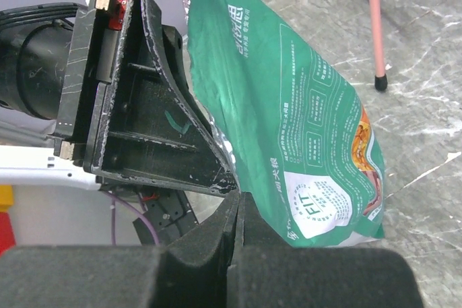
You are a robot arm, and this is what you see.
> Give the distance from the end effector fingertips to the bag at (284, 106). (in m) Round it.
0.10 m.
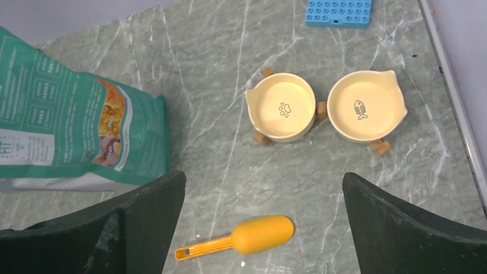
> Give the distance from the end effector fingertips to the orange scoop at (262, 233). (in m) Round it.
0.37 m.
